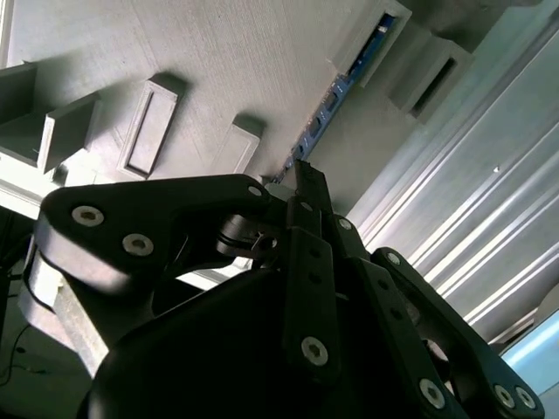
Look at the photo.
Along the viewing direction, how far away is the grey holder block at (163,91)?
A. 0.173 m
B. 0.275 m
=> A. 0.173 m
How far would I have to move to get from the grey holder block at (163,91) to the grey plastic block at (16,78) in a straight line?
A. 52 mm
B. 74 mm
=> B. 74 mm
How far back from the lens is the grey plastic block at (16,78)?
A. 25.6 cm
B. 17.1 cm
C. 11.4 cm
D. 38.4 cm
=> B. 17.1 cm
